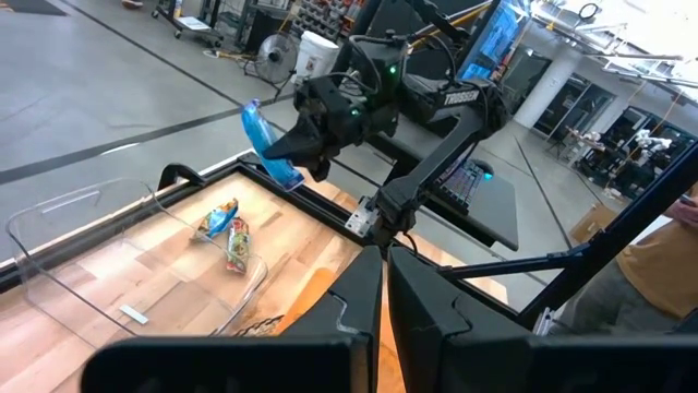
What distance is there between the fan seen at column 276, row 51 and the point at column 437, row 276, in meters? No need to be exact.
about 4.0 m

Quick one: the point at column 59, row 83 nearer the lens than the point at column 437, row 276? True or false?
false

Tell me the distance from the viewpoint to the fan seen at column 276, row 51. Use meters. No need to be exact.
about 3.7 m

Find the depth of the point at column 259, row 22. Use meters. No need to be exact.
about 3.9 m

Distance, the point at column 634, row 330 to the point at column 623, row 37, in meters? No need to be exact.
about 4.7 m

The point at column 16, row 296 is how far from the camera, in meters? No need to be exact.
about 0.4 m

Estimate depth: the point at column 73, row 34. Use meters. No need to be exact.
about 2.9 m

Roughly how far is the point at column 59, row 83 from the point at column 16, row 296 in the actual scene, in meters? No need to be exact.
about 2.6 m

